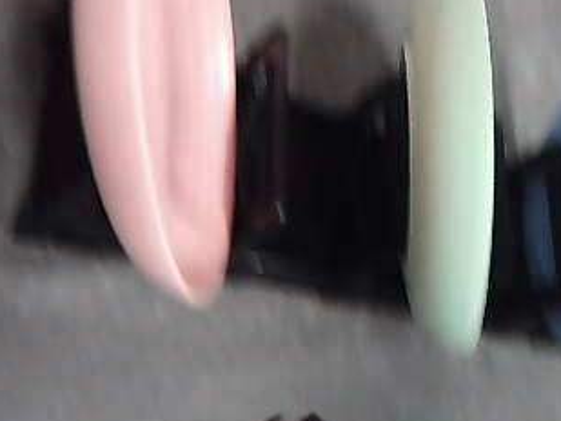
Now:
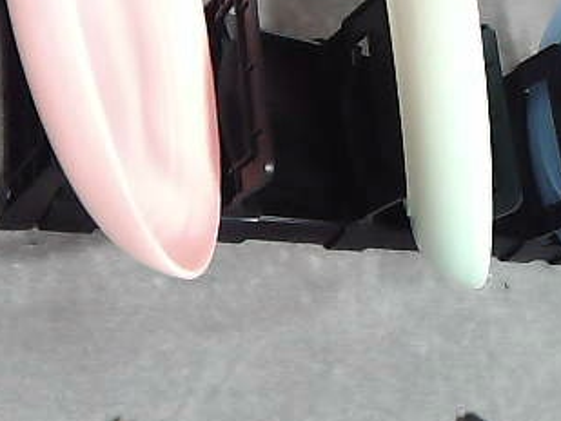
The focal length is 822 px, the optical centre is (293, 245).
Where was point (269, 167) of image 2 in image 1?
[279, 213]
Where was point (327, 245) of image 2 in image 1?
[323, 298]
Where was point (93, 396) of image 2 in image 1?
[82, 413]
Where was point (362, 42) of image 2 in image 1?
[377, 116]
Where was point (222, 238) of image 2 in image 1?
[228, 274]
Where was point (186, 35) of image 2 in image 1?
[215, 87]
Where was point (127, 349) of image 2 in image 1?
[121, 373]
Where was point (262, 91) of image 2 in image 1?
[280, 143]
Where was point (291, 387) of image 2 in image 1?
out of view
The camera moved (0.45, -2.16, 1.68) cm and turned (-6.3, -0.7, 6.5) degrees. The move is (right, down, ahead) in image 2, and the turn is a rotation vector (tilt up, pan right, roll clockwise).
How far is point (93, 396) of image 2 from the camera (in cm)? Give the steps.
Same point in image 1: (82, 413)
Lens distortion: small
With the camera's turn undone = (82, 413) rotated by (6.3, 0.7, -6.5) degrees = (111, 342)
Parallax in y = 342 − 396 = -54 px
Pixels from centre = 342 − 245 = 97 px
Depth = (focal length × move down − pixels from centre × move ahead) ÷ parallax = (822 × (-2.16) − 97 × 1.68) ÷ (-54) = (-1775.52 − 162.96) ÷ (-54) = -1938.48 ÷ (-54) = 35.9 cm
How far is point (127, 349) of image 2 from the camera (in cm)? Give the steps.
Same point in image 1: (121, 373)
Lens distortion: small
With the camera's turn undone = (121, 373) rotated by (6.3, 0.7, -6.5) degrees = (144, 299)
Parallax in y = 299 − 349 = -50 px
Pixels from centre = 299 − 245 = 54 px
Depth = (focal length × move down − pixels from centre × move ahead) ÷ parallax = (822 × (-2.16) − 54 × 1.68) ÷ (-50) = (-1775.52 − 90.72) ÷ (-50) = -1866.24 ÷ (-50) = 37.3 cm
